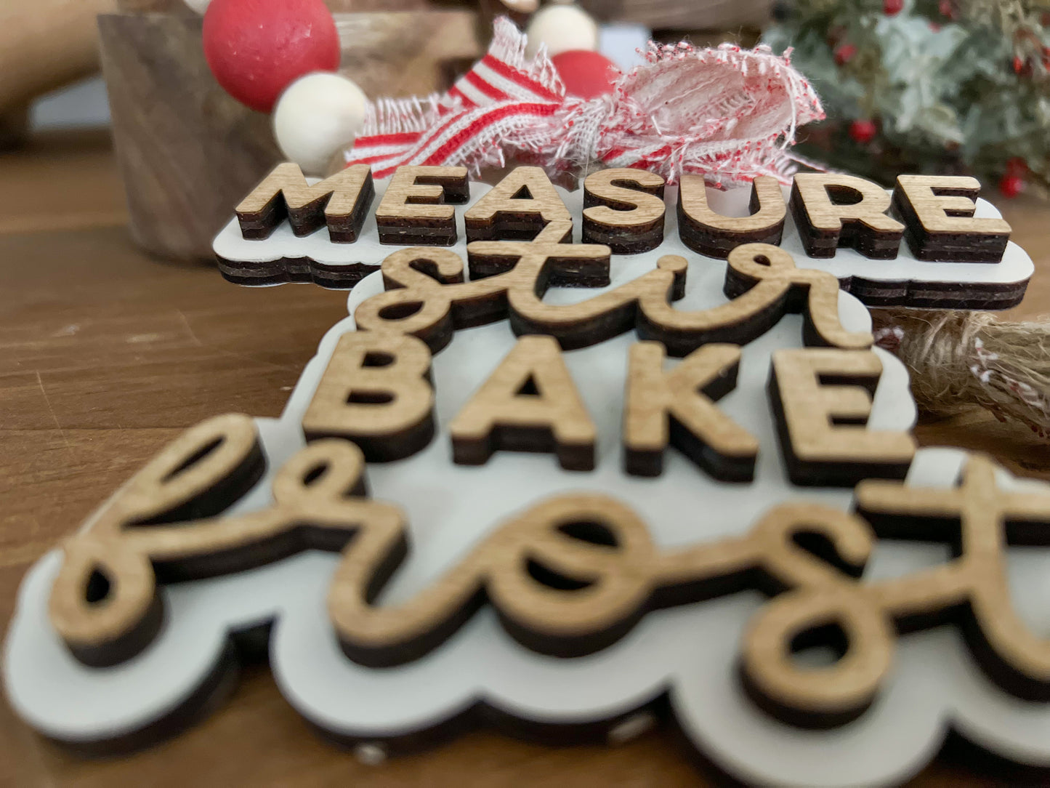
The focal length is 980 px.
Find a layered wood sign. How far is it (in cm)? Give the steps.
Pixel: (643, 221)
Edges: (233, 221), (1027, 259)
Size in pixels = sqrt((1027 - 233)**2 + (259 - 221)**2) = 795 px
Actual size ~ 11.7 cm
Distance = focal length * actual size / size in pixels = 980 * 11.7 / 795 = 14.4 cm
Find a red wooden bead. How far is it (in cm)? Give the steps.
Pixel: (586, 73)
Edges: (550, 61), (615, 82)
Size in pixels = sqrt((615 - 550)**2 + (82 - 61)**2) = 68 px
Actual size ~ 1.2 cm
Distance = focal length * actual size / size in pixels = 980 * 1.2 / 68 = 17.3 cm
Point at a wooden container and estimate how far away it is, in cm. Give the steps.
Pixel: (221, 132)
Edges: (118, 155), (474, 19)
Size in pixels = sqrt((474 - 118)**2 + (155 - 19)**2) = 381 px
Actual size ~ 7.0 cm
Distance = focal length * actual size / size in pixels = 980 * 7.0 / 381 = 18.0 cm
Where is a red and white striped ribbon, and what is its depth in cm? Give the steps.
Pixel: (615, 127)
Edges: (367, 123), (820, 110)
Size in pixels = sqrt((820 - 367)**2 + (123 - 110)**2) = 453 px
Actual size ~ 7.3 cm
Distance = focal length * actual size / size in pixels = 980 * 7.3 / 453 = 15.8 cm
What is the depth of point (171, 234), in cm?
19.1
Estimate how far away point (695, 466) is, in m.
0.110
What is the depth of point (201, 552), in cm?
9.9
